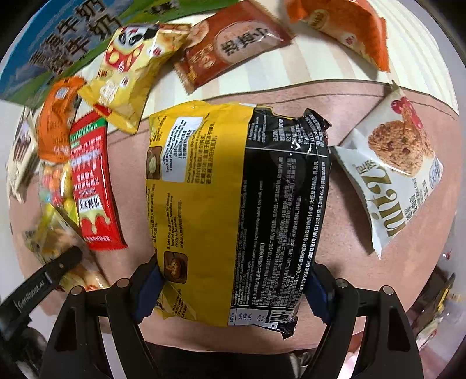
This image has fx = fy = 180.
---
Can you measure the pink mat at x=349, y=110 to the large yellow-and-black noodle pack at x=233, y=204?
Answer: 120 millimeters
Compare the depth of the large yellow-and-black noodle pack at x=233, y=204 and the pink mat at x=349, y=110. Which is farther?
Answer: the pink mat
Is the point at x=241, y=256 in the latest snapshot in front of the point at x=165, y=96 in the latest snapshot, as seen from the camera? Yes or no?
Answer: yes
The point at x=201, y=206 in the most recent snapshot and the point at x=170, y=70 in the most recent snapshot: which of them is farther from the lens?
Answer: the point at x=170, y=70 in the most recent snapshot
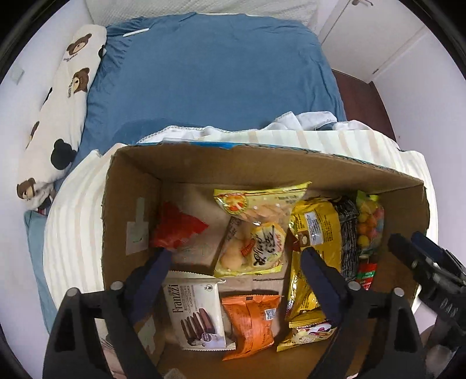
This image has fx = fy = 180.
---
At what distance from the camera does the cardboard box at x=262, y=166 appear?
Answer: 136 millimeters
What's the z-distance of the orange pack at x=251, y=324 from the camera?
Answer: 162 millimeters
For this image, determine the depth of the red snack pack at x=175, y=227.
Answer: 168 millimeters
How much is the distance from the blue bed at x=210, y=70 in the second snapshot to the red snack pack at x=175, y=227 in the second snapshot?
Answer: 674 millimeters
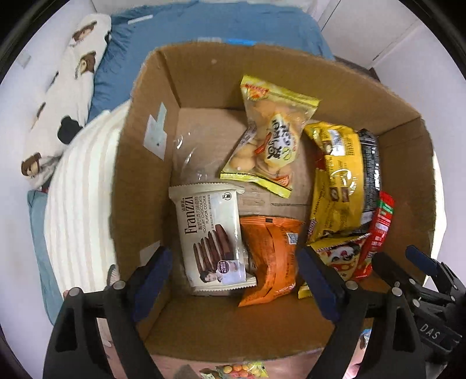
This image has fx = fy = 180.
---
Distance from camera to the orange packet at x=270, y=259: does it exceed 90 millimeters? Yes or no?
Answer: yes
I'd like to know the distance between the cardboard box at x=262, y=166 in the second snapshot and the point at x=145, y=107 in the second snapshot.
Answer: 621 millimeters
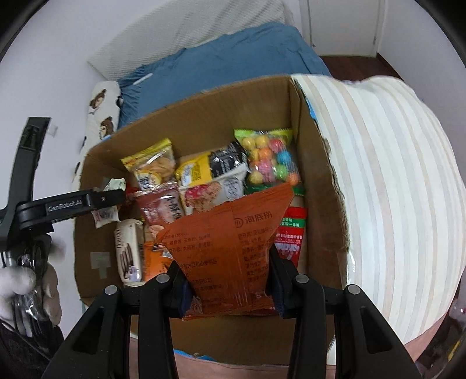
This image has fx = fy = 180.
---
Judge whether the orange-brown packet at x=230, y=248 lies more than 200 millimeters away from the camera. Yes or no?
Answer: no
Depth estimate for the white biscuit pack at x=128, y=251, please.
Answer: 252 millimeters
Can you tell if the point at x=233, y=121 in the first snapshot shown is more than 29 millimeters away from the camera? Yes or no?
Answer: yes
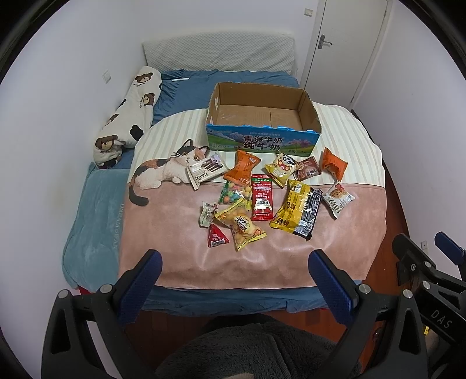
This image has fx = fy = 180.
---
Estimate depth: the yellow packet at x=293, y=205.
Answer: 501 millimeters
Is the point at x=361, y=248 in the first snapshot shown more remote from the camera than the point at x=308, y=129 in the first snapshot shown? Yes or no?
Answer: yes
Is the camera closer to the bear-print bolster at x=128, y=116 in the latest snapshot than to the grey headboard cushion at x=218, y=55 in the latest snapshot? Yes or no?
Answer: yes
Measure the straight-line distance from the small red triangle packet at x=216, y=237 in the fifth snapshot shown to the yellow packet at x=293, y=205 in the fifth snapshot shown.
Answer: 236 millimeters
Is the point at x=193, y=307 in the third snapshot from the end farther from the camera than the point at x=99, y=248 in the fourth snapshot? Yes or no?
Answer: no
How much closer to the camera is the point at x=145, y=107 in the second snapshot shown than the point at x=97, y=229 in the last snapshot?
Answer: 145 millimeters
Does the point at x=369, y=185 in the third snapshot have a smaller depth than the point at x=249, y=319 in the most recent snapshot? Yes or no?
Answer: yes
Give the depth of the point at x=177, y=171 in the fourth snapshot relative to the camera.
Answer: 264 millimeters
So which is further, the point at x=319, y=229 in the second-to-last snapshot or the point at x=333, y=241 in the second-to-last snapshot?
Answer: the point at x=319, y=229 in the second-to-last snapshot
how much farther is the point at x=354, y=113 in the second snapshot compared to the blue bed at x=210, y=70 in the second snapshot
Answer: 554 millimeters
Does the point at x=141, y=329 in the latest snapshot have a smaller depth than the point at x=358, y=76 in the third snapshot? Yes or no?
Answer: no
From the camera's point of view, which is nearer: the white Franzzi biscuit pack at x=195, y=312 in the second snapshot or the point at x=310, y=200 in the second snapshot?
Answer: the white Franzzi biscuit pack at x=195, y=312 in the second snapshot
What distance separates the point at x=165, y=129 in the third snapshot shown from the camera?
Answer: 161 millimeters
